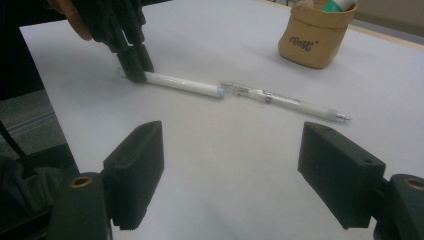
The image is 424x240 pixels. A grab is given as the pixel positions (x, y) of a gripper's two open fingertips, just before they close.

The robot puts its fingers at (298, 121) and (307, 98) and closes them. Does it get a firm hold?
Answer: Yes

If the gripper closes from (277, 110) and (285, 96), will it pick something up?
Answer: Yes

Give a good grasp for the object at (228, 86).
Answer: [[277, 116], [288, 92]]

